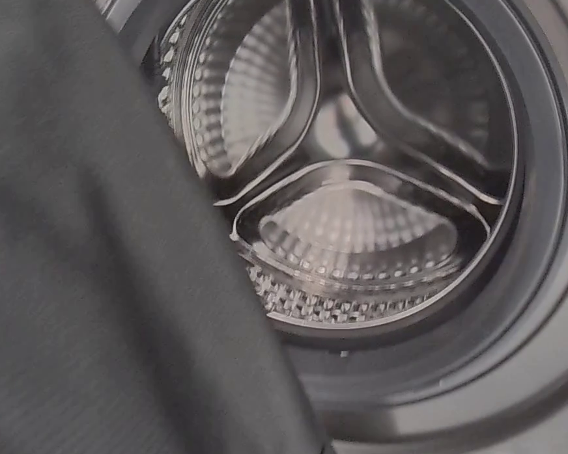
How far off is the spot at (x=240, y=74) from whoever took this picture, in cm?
I'd say 48.2 centimeters.
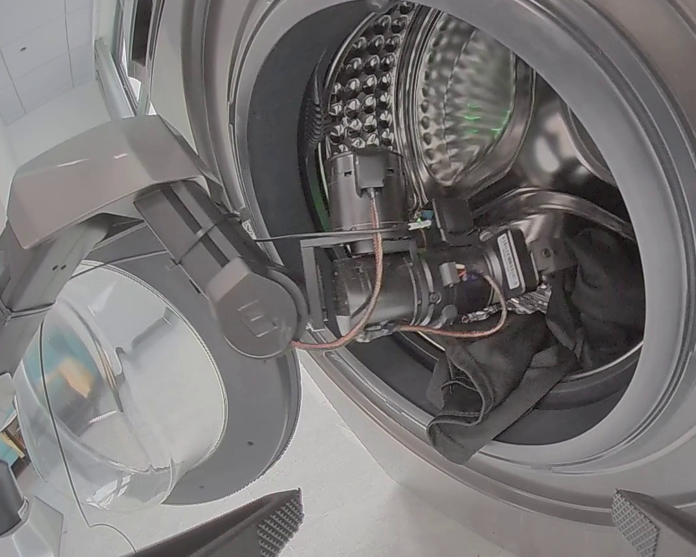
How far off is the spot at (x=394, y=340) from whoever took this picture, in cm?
I'd say 34.5 centimeters.
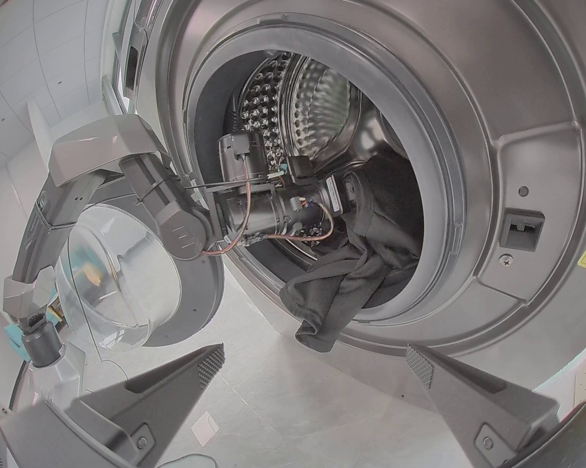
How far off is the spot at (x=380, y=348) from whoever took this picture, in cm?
I'd say 22.9 centimeters.
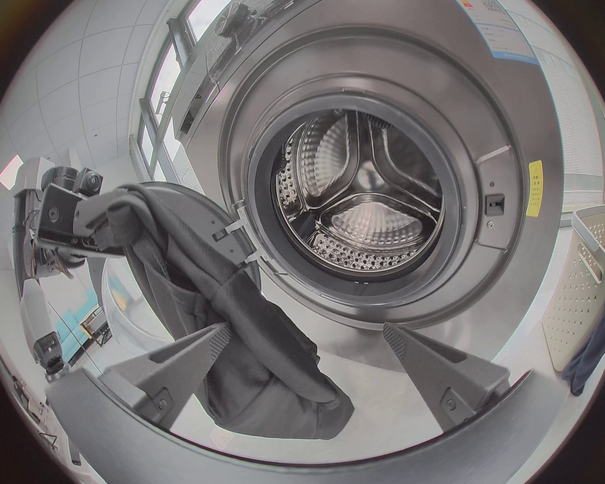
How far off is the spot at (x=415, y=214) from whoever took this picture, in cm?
I'd say 40.5 centimeters.
